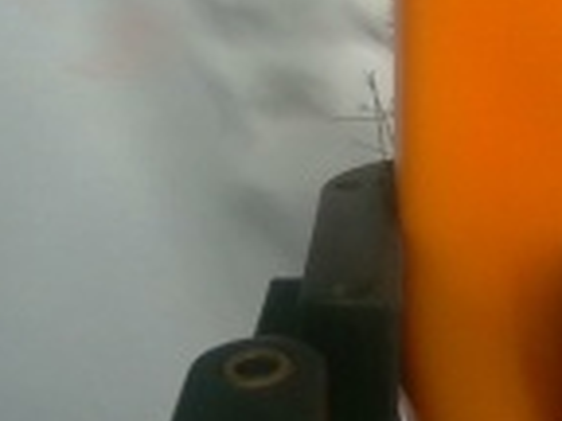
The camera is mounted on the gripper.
Let me check the distance from the point at (56, 383) to the point at (208, 87). Answer in centimeters.
Measured in 3D, the distance from the point at (56, 383) to the point at (208, 87) is 8.6 cm.
farther from camera: the point at (314, 329) than the point at (17, 200)? True or false?
False.
In the actual world, the point at (17, 200) is how far from the point at (314, 329)? Answer in centimeters.
In the real scene, the point at (17, 200) and the point at (314, 329) are separated by 17.5 cm, point to point.
Looking at this photo, what's the depth of the point at (87, 411)? Answer in centimeters.
From where the picture was taken, the point at (87, 411) is about 21.7 cm away.
Guess how far the point at (489, 360) is from the lens. Answer in centimeters.
As far as I can tell, the point at (489, 360) is 8.8 cm from the camera.
